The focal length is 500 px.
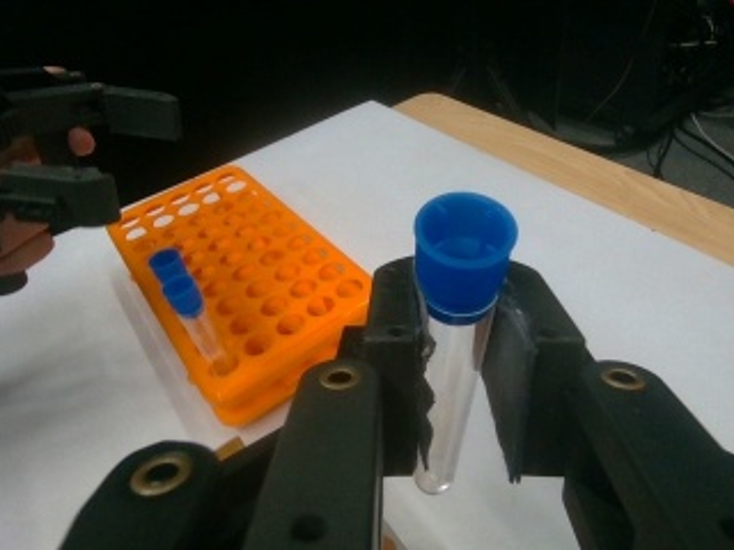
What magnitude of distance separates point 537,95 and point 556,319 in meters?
1.68

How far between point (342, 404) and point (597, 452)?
32 millimetres

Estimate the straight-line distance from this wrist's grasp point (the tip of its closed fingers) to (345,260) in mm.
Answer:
238

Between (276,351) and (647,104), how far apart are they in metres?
1.56

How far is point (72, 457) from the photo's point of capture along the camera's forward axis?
32.5cm

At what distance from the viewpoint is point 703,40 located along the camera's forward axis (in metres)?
1.49

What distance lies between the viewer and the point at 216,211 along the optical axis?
0.42 metres

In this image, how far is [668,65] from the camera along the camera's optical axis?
145.6cm

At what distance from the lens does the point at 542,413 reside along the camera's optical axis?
0.239 feet

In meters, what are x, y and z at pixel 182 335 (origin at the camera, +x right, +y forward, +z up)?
(-0.114, 0.318, -0.038)

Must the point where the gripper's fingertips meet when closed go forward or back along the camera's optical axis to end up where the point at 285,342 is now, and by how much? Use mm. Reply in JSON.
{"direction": "forward", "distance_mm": 187}

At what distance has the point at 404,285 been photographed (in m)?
0.09

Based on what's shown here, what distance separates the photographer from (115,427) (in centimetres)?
33.5

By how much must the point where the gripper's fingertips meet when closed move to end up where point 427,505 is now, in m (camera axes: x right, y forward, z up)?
(0.016, 0.152, -0.116)

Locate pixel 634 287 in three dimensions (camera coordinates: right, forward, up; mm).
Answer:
(194, 347, -9)

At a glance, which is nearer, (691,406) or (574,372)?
(574,372)

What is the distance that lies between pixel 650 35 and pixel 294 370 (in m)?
1.47

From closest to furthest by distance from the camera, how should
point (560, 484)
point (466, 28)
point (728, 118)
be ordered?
point (560, 484), point (466, 28), point (728, 118)

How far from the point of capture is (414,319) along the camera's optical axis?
0.08m

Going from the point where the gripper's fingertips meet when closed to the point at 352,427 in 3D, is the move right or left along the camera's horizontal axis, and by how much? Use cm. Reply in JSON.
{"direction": "left", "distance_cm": 1.9}

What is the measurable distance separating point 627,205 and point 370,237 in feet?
0.79

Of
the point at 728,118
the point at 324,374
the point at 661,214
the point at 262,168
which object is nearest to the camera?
the point at 324,374

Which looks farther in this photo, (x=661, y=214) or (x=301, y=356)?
(x=661, y=214)

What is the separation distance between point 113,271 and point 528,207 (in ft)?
1.23

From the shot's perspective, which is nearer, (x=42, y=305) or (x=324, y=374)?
(x=324, y=374)

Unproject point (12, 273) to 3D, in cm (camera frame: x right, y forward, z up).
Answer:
(-19.3, 28.5, 0.1)

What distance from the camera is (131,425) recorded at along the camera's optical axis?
1.095ft
